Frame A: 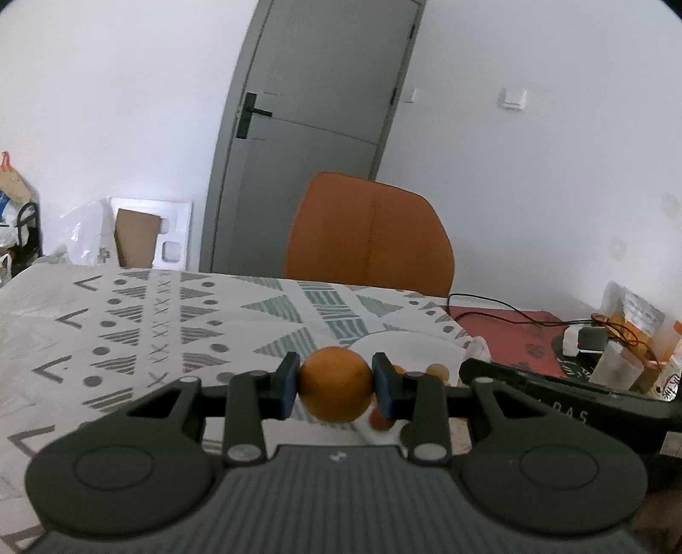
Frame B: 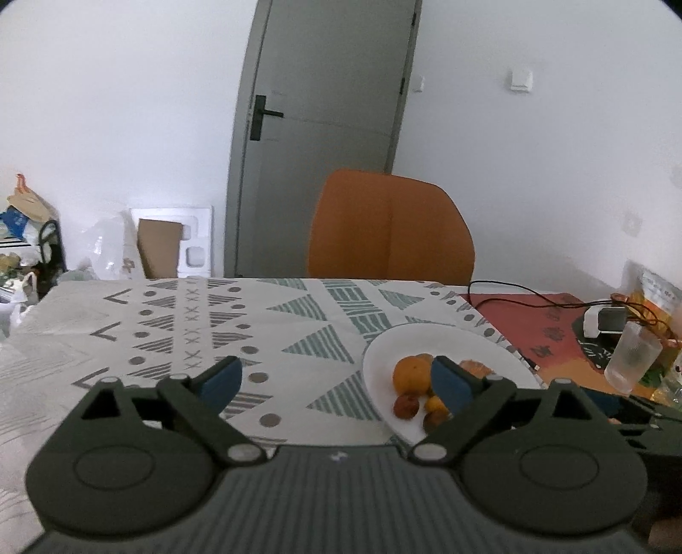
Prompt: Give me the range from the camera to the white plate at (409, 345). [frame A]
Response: 35.2 cm

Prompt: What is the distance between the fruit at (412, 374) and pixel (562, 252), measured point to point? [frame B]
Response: 79.2 cm

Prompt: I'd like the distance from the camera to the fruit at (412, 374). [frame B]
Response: 29.0 cm

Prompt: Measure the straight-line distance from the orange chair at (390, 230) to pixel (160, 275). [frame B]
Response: 127.0 cm

